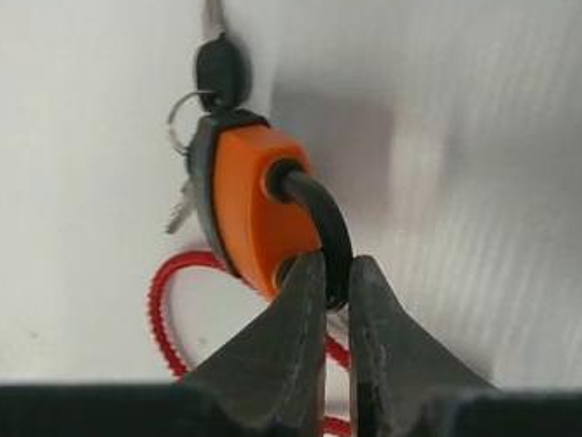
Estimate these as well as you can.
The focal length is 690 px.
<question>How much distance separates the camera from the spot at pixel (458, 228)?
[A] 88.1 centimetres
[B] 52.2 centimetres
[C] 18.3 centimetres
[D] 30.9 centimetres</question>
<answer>C</answer>
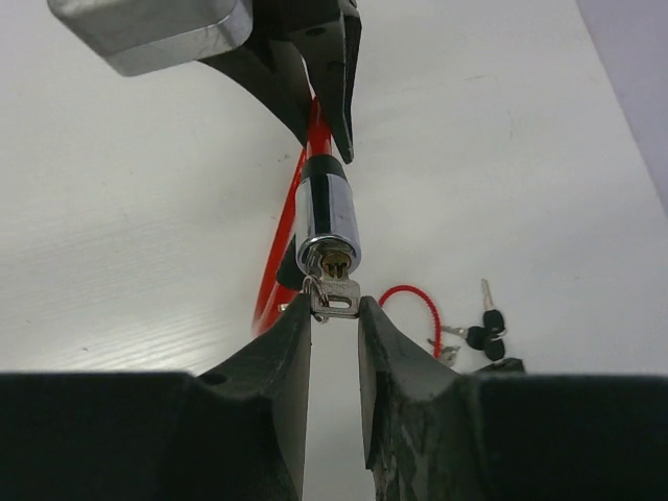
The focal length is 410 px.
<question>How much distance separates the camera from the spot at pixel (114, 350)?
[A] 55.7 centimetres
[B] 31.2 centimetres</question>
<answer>B</answer>
